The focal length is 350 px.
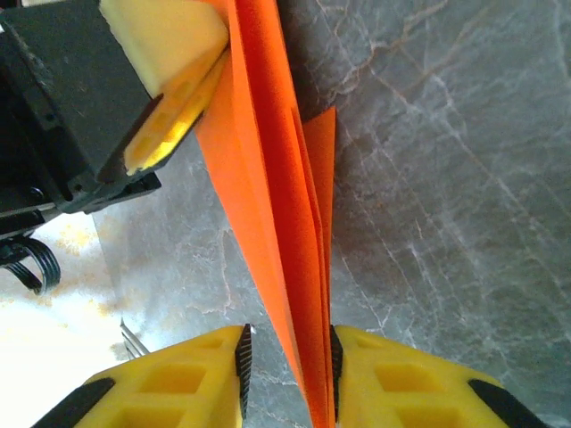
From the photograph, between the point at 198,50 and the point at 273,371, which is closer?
the point at 198,50

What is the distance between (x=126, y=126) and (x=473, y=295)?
0.11 metres

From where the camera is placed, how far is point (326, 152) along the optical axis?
4.11 inches

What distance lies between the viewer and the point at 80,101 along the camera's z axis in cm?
11.2

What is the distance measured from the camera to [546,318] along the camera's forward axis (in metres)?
0.07

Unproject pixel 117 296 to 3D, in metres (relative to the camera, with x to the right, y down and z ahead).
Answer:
(-0.293, 0.146, 0.592)

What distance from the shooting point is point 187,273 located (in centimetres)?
24.6

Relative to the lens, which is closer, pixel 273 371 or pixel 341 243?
pixel 341 243

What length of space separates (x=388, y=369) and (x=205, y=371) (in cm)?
3.7

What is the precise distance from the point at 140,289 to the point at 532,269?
0.41m

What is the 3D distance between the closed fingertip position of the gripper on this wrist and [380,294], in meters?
0.03

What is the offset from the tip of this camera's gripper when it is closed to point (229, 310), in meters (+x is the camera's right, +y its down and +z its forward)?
(-0.035, 0.023, 0.109)

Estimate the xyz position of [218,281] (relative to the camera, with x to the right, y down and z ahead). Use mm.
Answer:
(-42, 41, 204)

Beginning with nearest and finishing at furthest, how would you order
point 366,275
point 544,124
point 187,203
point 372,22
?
point 544,124 < point 372,22 < point 366,275 < point 187,203

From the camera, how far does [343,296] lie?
0.12 meters

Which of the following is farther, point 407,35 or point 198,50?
point 198,50

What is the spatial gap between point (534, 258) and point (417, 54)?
1.92 inches

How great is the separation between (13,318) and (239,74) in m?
0.68

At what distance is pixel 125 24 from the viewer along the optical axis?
0.11 metres

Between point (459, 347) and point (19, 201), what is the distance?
0.14 m

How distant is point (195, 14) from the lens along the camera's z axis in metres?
0.12

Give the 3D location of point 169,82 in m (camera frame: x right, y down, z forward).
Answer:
(-0.038, -0.041, 0.111)

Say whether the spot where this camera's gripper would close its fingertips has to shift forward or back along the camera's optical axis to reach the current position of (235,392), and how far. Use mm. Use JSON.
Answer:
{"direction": "back", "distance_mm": 17}

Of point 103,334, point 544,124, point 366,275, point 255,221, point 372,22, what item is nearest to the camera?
point 544,124

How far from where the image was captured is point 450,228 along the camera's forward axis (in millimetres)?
81

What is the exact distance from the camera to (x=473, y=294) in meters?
0.08

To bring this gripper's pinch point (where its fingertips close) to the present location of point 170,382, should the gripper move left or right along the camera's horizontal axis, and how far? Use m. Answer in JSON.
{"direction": "left", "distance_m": 0.025}
